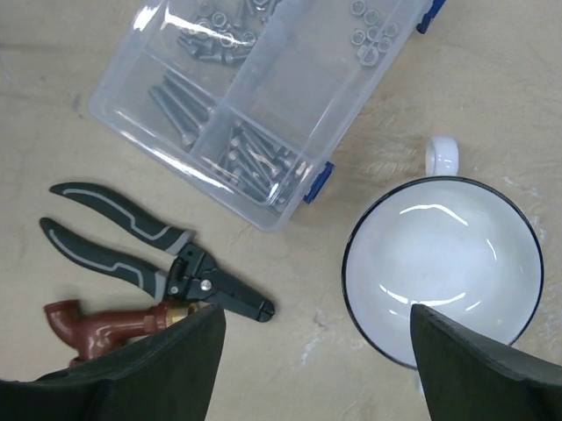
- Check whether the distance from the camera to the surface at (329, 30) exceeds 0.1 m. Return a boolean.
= True
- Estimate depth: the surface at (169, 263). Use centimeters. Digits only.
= 27.8
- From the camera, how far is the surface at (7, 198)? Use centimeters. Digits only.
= 29.8
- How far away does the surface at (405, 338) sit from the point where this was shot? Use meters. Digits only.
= 0.216
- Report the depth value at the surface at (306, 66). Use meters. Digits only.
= 0.239
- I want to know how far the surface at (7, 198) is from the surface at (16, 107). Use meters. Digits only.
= 0.066
